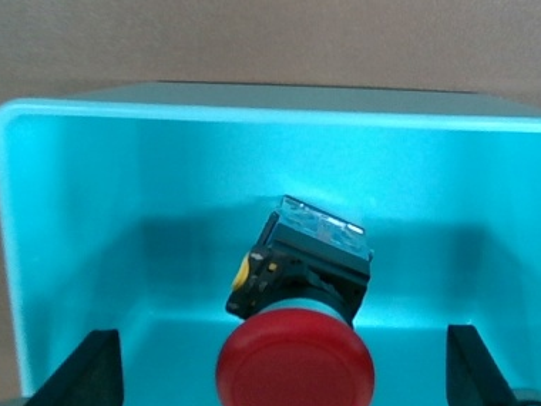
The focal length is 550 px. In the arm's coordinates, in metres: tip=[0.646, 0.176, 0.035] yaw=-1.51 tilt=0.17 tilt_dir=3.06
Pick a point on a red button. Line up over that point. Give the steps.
Red button: at (295, 382)
Spot straight below the gripper: (287, 340)
Gap right in the picture ≈ 0.006 m
Gap up in the picture ≈ 0.013 m (measured in the arm's xy plane; from this camera angle, the point appears below the landing spot)
Picture right, in the arm's axes = (cos(yaw), sin(yaw)) = (cos(-1.51), sin(-1.51)) = (0.061, -0.998)
Picture up, in the arm's axes = (-sin(yaw), cos(yaw)) = (0.998, 0.061)
Move = gap right × picture right + gap up × picture up = 0.006 × (0.061, -0.998) + 0.013 × (0.998, 0.061) = (0.013, -0.005) m
New position = tip + move = (0.646, 0.176) + (0.013, -0.005) = (0.659, 0.171) m
Length of the move = √(0.013² + (-0.005)²) = 0.014 m
Lined up to begin with (within 0.02 m)? 0.014 < 0.02, so yes
